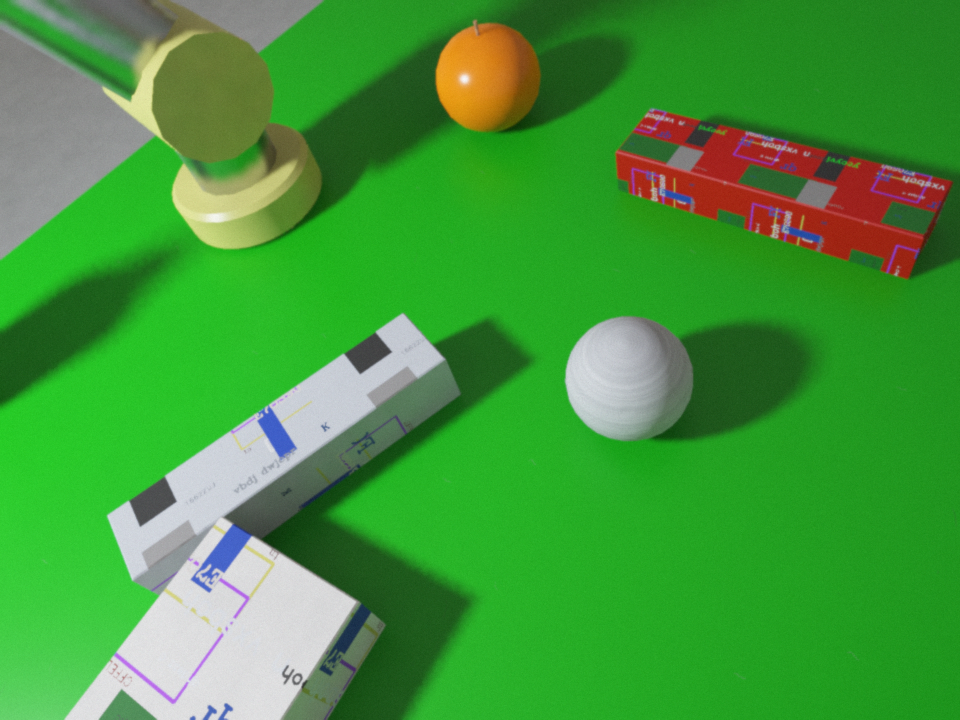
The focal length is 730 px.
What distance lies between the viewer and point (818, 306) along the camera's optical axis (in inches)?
16.00

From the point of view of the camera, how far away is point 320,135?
1.955ft

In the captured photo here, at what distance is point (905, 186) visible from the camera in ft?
1.309

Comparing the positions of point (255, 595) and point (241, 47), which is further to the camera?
point (241, 47)

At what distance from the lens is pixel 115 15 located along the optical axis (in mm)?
405

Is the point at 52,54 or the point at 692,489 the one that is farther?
the point at 52,54

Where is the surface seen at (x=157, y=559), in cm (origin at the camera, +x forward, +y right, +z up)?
(36.0, -15.8, -9.8)

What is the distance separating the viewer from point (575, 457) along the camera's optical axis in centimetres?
38.5

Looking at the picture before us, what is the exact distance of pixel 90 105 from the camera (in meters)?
2.237

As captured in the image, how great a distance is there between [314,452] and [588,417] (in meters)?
0.141

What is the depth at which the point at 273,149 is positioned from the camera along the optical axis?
530mm

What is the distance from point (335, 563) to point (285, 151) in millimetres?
307

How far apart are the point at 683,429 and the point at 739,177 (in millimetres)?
157

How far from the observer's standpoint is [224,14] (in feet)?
7.843

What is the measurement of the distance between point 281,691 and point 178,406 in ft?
0.715

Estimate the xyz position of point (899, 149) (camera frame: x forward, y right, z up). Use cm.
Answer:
(45.9, 26.2, 13.2)
